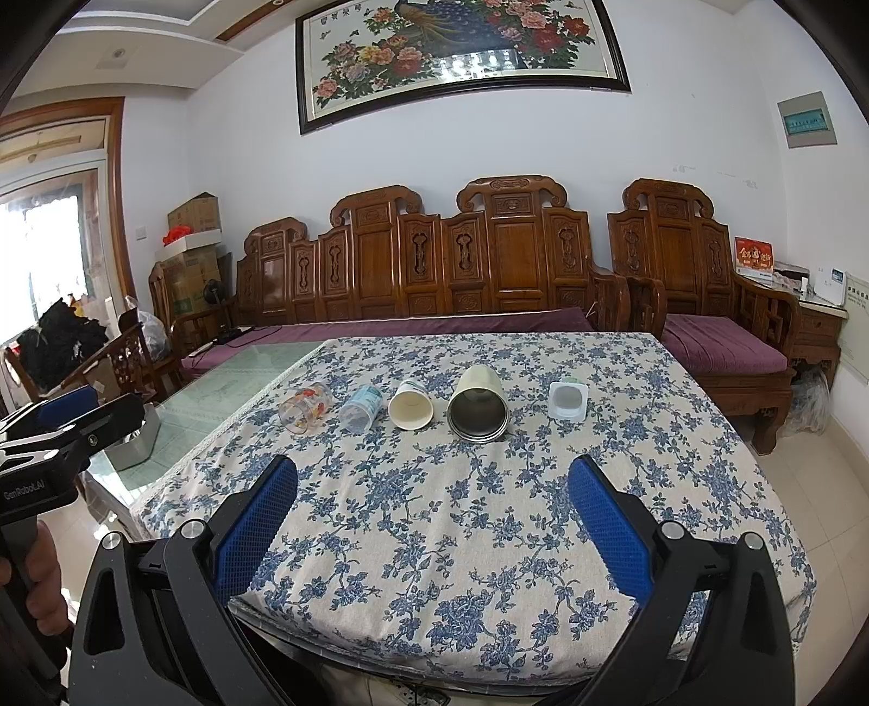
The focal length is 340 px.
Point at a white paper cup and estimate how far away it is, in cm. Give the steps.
Location: (410, 405)
Edges: (399, 428), (424, 389)
Size in the image = √((424 - 399)² + (428 - 389)²) = 46 px
True size ≈ 7.8 cm
Depth = focal length × true size / size in the image = 340 × 7.8 / 46 = 57.7 cm
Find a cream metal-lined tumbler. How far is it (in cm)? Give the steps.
Location: (478, 405)
Edges: (447, 404), (507, 404)
Size in the image = 507 - 447 = 60 px
True size ≈ 9.1 cm
Depth = focal length × true size / size in the image = 340 × 9.1 / 60 = 51.6 cm
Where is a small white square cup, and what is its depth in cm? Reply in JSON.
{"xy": [568, 401], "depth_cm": 50.4}
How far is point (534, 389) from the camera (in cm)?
61.7
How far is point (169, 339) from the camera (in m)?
1.553
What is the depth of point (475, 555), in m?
0.310
